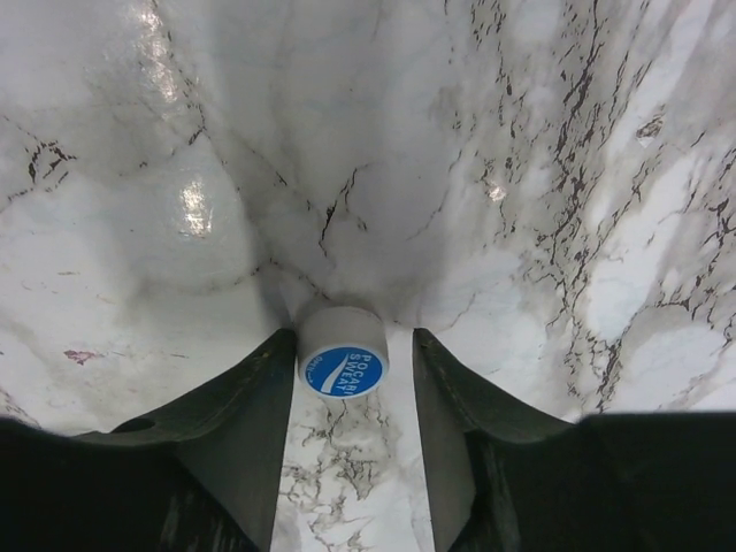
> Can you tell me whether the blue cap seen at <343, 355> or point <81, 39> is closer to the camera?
Point <81, 39>
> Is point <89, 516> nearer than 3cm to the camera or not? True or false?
False
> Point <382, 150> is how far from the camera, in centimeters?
11.4cm
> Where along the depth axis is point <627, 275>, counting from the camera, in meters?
0.152m
